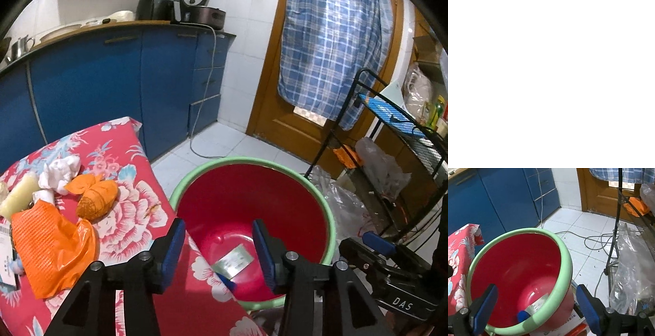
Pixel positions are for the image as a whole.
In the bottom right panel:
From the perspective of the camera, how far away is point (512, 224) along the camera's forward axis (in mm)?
979

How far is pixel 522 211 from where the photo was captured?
1.01 metres

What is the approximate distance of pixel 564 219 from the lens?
126.7cm

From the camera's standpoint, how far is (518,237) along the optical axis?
0.31 meters

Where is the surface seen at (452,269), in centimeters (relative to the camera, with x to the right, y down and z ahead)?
(-14.4, 2.6, 13.7)

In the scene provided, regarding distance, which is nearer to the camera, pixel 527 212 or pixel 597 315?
pixel 597 315

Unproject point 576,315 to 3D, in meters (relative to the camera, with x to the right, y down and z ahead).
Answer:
(0.089, 0.210, 0.363)

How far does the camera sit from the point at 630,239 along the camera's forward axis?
33.4cm

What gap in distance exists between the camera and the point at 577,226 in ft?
3.77

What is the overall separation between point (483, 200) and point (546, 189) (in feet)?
2.25

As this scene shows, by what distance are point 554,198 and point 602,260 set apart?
0.87m

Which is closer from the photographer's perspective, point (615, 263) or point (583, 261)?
point (615, 263)

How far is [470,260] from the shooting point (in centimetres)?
28.6

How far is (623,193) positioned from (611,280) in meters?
0.81

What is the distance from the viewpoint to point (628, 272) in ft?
1.14

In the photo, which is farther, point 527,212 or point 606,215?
point 606,215

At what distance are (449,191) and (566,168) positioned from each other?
1057 millimetres
